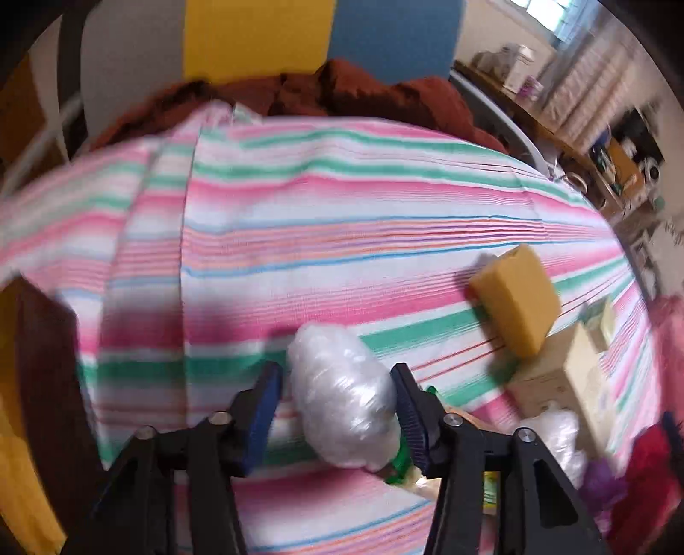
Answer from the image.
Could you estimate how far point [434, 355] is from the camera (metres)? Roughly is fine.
0.14 m
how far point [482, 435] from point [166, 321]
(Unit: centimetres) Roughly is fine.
15 cm
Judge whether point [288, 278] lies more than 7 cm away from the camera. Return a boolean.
True
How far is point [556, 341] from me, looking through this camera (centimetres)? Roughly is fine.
13 cm
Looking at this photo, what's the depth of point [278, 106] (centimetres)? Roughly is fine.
41 cm
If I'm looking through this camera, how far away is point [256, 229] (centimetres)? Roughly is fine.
15 cm
